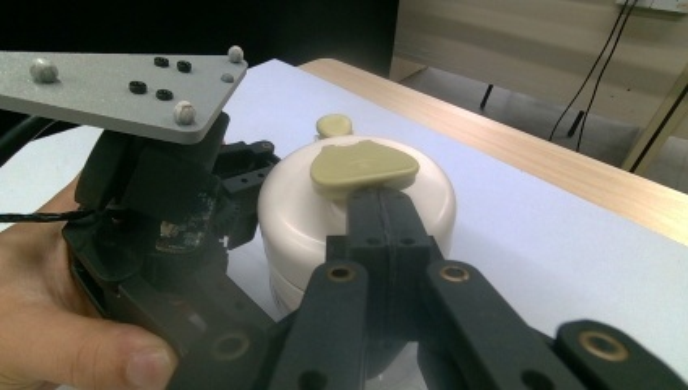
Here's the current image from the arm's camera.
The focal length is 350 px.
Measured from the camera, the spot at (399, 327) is 8 cm away.
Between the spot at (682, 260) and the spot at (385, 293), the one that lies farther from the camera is the spot at (682, 260).
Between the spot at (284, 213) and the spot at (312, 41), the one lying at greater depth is the spot at (312, 41).
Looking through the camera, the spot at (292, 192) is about 12 cm away.
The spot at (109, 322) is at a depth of 11 cm.
